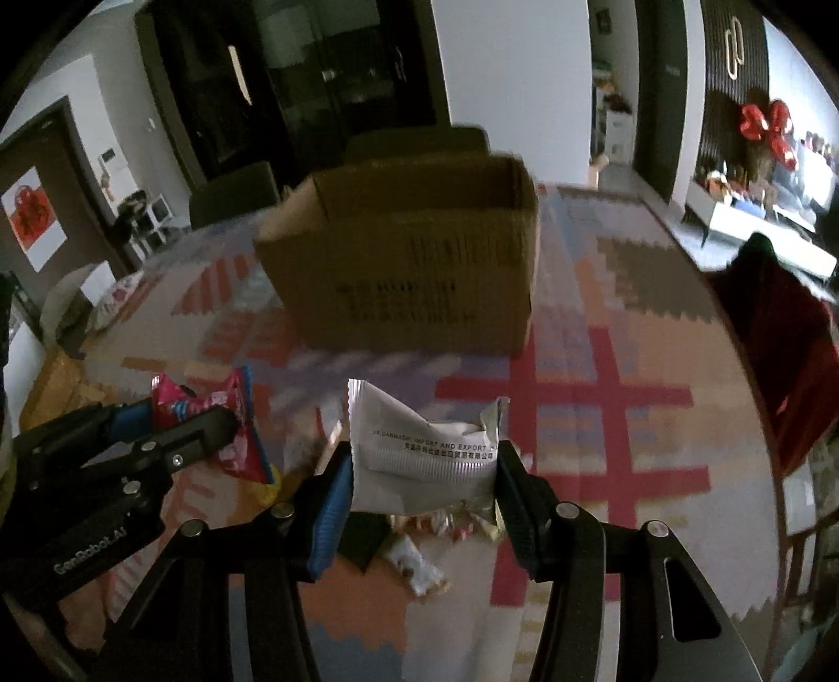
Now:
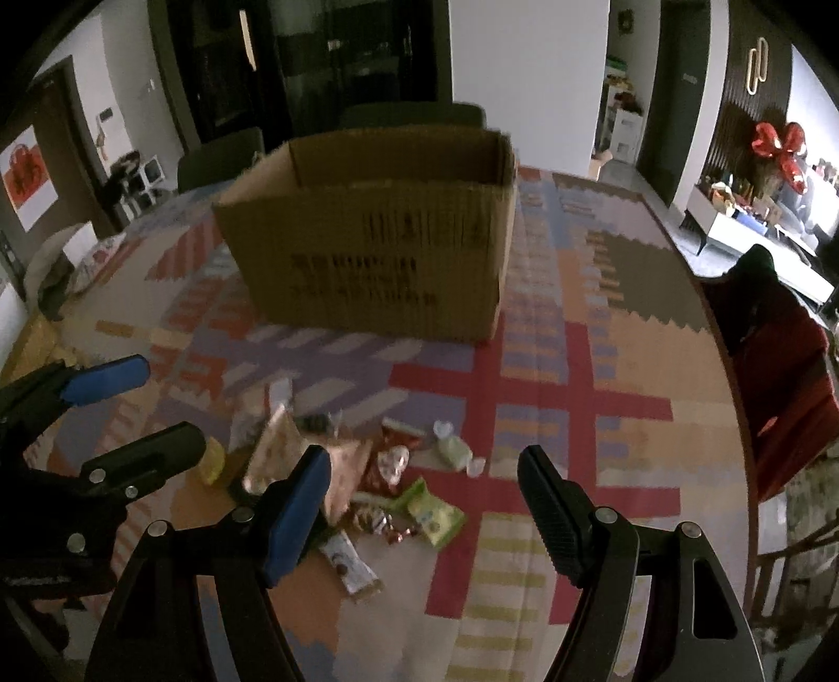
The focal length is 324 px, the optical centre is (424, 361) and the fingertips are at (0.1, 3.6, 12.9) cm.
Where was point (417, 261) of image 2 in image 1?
[456, 283]
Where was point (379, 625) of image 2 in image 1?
[446, 622]
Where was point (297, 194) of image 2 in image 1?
[335, 227]
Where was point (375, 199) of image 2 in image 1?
[415, 229]
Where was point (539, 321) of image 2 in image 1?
[565, 328]
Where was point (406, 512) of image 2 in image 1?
[466, 511]
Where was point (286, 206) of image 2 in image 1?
[326, 240]
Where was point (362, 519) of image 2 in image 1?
[425, 522]
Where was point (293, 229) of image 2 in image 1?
[337, 258]
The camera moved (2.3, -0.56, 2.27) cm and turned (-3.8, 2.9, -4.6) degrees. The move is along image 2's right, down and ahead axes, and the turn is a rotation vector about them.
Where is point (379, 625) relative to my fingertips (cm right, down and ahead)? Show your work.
Same point in image 1: (446, 622)
Lens distortion: too large to triangulate
Depth ≈ 16.4 cm
Right of the camera ≈ -3.1 cm
Down from the camera ≈ 18.0 cm
Offset = (right, down, depth) - fingertips = (-3.1, 18.0, 16.4) - (0.1, 3.6, 12.9) = (-3.2, 14.4, 3.5) cm
If I closed now, would that point be between the fingertips? no
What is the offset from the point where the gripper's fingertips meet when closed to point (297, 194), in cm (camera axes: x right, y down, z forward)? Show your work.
Same point in image 1: (335, 227)
Lens distortion: too large to triangulate
Depth ≈ 18.1 cm
Right of the camera ≈ -8.4 cm
Down from the camera ≈ -11.0 cm
Offset = (right, down, depth) - fingertips = (-8.4, -11.0, 18.1) - (0.1, 3.6, 12.9) = (-8.5, -14.6, 5.2) cm
If I closed now, would that point be between the fingertips? no
